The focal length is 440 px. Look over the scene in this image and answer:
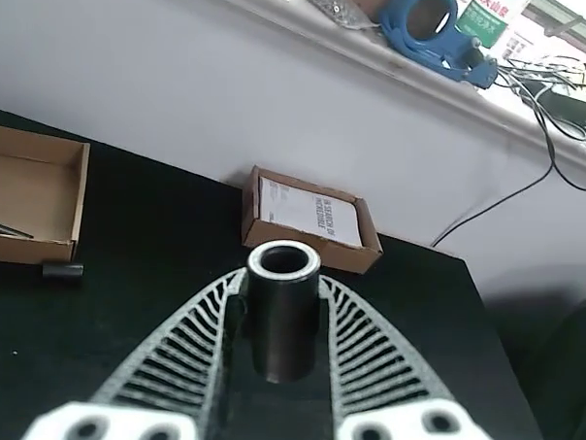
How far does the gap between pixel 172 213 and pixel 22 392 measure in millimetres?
261

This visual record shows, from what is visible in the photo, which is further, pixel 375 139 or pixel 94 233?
pixel 375 139

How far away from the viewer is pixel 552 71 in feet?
2.264

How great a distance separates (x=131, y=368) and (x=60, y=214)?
44.9cm

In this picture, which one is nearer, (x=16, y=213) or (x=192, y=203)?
(x=16, y=213)

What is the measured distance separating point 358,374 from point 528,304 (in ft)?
3.132

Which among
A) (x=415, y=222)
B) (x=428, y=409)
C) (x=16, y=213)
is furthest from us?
(x=415, y=222)

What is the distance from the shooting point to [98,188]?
0.537 meters

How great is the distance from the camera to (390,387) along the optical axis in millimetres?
88

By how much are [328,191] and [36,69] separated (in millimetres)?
407

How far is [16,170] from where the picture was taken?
502 mm

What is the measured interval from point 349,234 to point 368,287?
0.079 meters

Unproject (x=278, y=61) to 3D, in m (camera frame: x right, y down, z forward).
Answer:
(-0.017, -0.196, 0.544)

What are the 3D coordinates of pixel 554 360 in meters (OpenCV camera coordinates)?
(0.460, 0.248, 0.756)

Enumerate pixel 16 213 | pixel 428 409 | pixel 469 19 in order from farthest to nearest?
pixel 469 19 > pixel 16 213 > pixel 428 409

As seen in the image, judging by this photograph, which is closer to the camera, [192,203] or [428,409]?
[428,409]

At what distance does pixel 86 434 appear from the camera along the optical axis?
0.248 ft

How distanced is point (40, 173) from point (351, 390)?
1.739 ft

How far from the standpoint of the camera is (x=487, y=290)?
0.868m

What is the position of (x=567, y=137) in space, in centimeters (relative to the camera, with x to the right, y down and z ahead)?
(38.9, -11.7, 61.1)

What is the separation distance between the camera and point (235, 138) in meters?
0.611

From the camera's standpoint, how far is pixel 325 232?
1.928 feet

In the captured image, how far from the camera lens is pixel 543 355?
2.537ft
